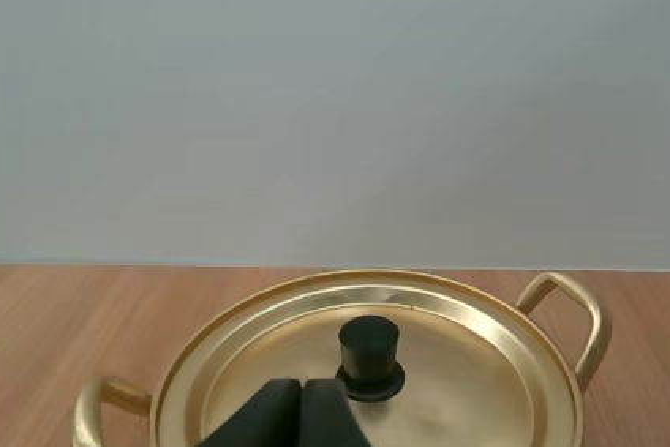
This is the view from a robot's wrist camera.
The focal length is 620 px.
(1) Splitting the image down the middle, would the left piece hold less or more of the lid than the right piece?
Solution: Less
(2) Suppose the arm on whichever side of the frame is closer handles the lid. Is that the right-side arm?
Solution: Yes
